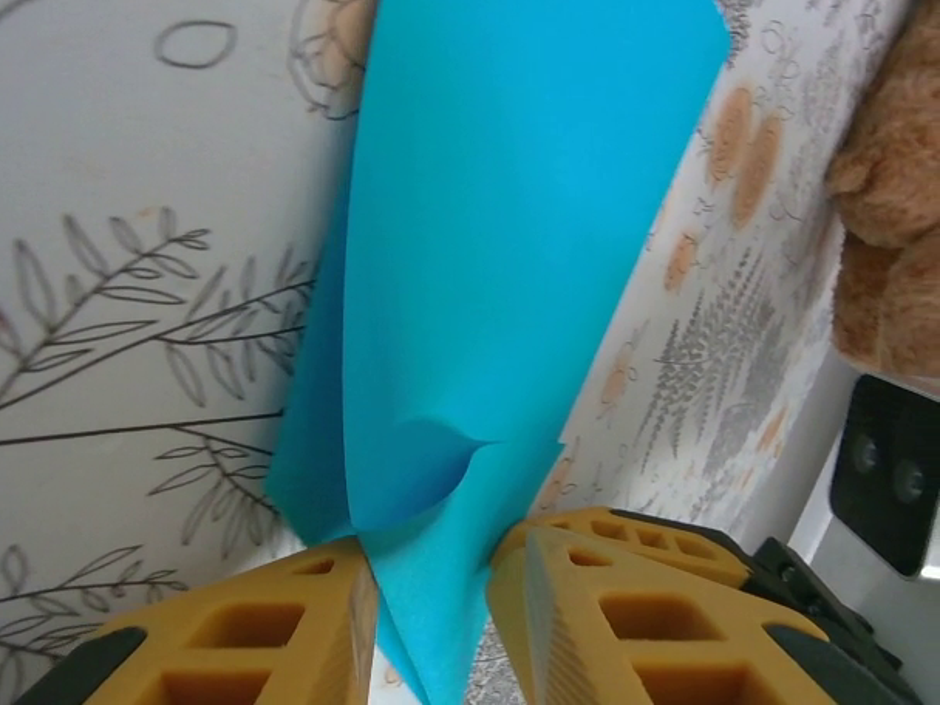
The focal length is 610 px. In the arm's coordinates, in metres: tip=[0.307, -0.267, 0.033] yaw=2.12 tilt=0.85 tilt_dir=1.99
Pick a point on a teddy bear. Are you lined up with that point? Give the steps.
Teddy bear: at (883, 178)
Spot straight below the gripper: (364, 499)
Error right in the image ≈ 0.294 m
Error up in the image ≈ -0.009 m, ignoring height (the point only appears above the landing spot because of the viewpoint)
Image right, in the arm's axes = (cos(yaw), sin(yaw)) = (cos(2.12), sin(2.12)) = (-0.522, 0.853)
Image up, in the arm's axes = (-sin(yaw), cos(yaw)) = (-0.853, -0.522)
Move = error right · image right + error up · image up = 0.294 · (-0.522, 0.853) + (-0.009) · (-0.853, -0.522) = (-0.146, 0.255) m
Goal = tip + move = (0.307, -0.267) + (-0.146, 0.255) = (0.161, -0.012) m
Distance to move = √((-0.146)² + 0.255²) = 0.294 m
Lined up (within 0.02 m)? 0.294 ≥ 0.02, so no
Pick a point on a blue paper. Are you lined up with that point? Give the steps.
Blue paper: at (535, 93)
Spot straight below the gripper: (364, 499)
Error right in the image ≈ 0.044 m
Error up in the image ≈ 0.061 m
Image right, in the arm's axes = (cos(yaw), sin(yaw)) = (cos(2.12), sin(2.12)) = (-0.522, 0.853)
Image up, in the arm's axes = (-sin(yaw), cos(yaw)) = (-0.853, -0.522)
Move = error right · image right + error up · image up = 0.044 · (-0.522, 0.853) + 0.061 · (-0.853, -0.522) = (-0.075, 0.006) m
Goal = tip + move = (0.307, -0.267) + (-0.075, 0.006) = (0.232, -0.261) m
Distance to move = √((-0.075)² + 0.006²) = 0.075 m
Lined up (within 0.02 m)? 0.075 ≥ 0.02, so no
